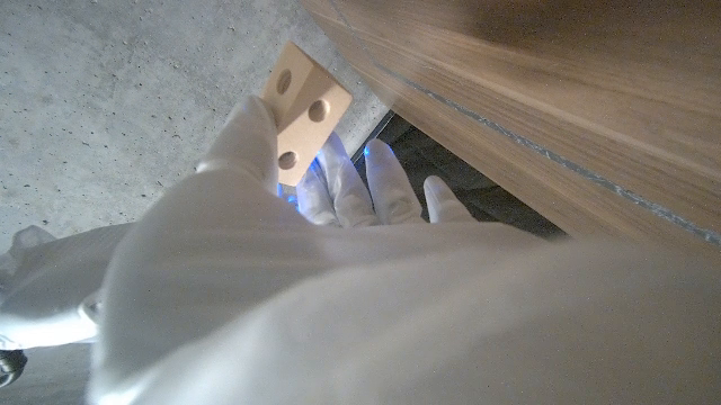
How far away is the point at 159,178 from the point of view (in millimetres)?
626

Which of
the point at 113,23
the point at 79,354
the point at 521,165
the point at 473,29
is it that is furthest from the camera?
the point at 79,354

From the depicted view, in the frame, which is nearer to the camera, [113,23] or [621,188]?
[621,188]

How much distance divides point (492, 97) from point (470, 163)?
313 millimetres

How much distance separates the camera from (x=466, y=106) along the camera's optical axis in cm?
32.6

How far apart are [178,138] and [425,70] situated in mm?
576

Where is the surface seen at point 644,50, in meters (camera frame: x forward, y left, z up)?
(0.118, -0.136, 0.069)

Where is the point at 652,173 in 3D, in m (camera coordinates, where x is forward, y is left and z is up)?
(0.177, -0.210, 0.023)

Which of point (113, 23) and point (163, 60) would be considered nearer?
point (113, 23)

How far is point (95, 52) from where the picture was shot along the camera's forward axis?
0.455 meters

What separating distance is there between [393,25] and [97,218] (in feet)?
2.550

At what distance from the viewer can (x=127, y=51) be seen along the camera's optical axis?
1.553ft

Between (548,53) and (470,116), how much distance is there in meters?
0.185

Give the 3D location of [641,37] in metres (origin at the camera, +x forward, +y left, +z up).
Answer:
(0.115, -0.132, 0.072)

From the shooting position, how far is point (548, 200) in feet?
1.238

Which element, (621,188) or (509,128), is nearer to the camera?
(621,188)

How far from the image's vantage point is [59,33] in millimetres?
425

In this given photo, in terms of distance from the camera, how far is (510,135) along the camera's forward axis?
0.977 ft

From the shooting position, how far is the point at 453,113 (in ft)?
1.259

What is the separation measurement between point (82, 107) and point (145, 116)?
95mm

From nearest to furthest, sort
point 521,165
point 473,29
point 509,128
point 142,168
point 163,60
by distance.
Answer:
point 473,29
point 509,128
point 521,165
point 163,60
point 142,168

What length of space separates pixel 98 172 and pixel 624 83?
0.837 meters

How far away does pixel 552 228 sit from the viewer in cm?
45.4
